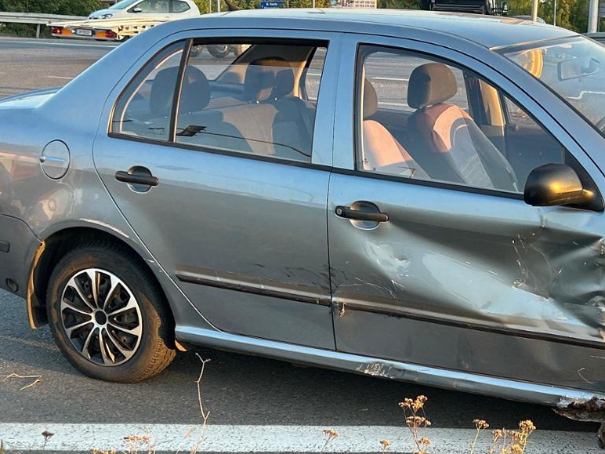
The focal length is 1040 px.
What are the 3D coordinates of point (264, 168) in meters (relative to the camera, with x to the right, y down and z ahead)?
(-0.14, -0.23, 4.09)

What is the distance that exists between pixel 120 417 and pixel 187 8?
99.4 ft

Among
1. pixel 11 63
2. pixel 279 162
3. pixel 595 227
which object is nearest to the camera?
pixel 595 227

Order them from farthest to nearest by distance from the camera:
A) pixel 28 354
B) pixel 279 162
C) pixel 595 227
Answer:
pixel 28 354 → pixel 279 162 → pixel 595 227

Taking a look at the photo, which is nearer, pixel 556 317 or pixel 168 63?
pixel 556 317

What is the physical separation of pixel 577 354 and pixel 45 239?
2393 mm

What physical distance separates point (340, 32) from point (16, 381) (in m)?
2.08

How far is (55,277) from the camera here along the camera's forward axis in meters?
4.69

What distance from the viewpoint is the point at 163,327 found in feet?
14.7

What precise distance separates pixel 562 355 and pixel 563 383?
111 millimetres

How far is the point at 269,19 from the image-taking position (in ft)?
14.4

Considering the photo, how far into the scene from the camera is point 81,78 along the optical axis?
4755 mm

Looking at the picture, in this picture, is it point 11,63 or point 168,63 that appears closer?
point 168,63

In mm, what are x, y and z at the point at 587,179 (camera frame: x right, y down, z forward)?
(971, -163, 3455)

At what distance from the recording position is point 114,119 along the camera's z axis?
453 centimetres

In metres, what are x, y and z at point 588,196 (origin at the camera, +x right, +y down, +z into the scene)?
(0.96, -0.10, 3.39)

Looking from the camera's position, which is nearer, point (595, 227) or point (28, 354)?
point (595, 227)

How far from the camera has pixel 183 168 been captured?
4.27 m

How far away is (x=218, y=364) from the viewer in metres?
4.84

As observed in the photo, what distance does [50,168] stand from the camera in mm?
4616

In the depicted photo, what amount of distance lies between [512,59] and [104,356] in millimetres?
2155

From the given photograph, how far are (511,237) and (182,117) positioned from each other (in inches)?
61.7

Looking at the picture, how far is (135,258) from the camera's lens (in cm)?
448
